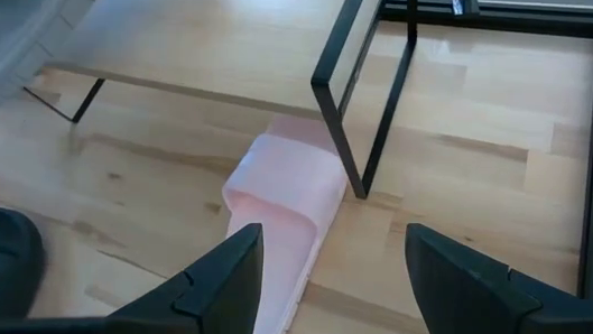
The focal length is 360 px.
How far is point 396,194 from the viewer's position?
34.9cm

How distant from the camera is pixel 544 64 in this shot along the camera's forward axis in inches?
14.51

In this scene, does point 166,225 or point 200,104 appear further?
point 200,104

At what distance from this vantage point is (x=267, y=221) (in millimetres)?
334

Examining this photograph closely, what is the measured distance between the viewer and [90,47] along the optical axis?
1.047 ft

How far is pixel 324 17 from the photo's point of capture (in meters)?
0.27

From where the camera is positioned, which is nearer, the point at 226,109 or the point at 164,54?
the point at 164,54

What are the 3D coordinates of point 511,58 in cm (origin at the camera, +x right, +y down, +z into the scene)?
(22.9, -11.5, 38.1)

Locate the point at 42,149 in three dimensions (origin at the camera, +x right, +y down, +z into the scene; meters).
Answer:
(-0.342, -0.023, 0.501)

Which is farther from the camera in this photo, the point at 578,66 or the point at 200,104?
the point at 200,104

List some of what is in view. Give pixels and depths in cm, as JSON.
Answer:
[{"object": "shelf", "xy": [210, 33], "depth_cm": 29.2}, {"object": "pale pink slide", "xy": [277, 234], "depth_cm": 33.0}]

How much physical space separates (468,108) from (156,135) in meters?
0.36

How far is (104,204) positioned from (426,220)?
0.36 metres

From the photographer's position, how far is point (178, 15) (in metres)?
0.31

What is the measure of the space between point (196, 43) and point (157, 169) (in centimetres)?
19.5

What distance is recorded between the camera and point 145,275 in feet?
1.24

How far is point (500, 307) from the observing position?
0.06 m

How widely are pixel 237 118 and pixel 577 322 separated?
41.3cm
